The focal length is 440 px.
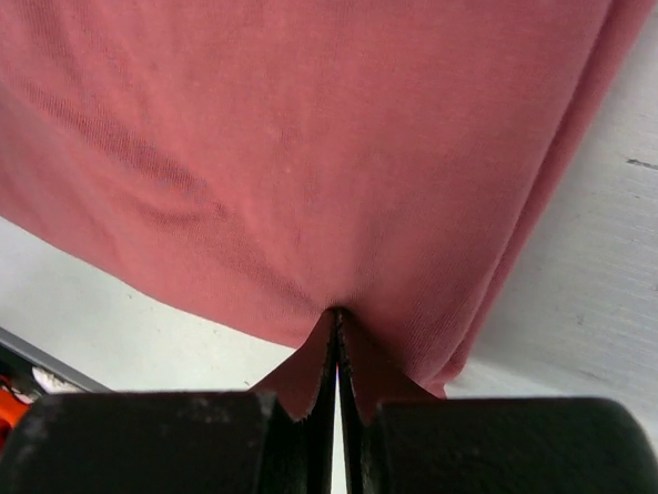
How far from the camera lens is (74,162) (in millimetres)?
169

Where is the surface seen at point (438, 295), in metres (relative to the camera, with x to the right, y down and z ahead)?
(0.030, 0.013, 0.117)

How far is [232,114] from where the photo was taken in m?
0.120

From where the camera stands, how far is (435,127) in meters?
0.094

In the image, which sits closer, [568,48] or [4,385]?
[568,48]

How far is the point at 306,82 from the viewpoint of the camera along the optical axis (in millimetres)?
103

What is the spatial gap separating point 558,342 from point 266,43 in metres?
0.108

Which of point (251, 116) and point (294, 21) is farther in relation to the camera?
point (251, 116)

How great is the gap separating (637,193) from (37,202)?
9.14 inches

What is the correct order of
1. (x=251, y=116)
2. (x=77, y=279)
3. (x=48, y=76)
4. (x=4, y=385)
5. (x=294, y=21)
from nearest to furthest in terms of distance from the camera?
(x=294, y=21)
(x=251, y=116)
(x=48, y=76)
(x=77, y=279)
(x=4, y=385)

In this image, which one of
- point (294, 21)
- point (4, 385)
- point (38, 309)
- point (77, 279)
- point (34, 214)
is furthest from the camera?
point (4, 385)

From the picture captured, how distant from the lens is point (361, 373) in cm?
9.1

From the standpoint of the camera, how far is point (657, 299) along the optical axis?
9.6cm

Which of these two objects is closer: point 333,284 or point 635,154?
point 635,154

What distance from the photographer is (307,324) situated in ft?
0.510

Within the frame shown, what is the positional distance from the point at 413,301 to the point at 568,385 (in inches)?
2.09

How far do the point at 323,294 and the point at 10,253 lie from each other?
0.233m

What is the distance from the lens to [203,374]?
23.7cm

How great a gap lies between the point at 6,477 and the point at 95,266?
20.8 cm

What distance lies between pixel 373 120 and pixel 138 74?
0.075m

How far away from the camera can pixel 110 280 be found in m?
0.222

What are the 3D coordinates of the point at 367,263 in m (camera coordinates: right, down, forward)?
(0.011, 0.005, 0.124)

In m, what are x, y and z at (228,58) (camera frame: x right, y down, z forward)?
(-0.025, -0.047, 0.110)
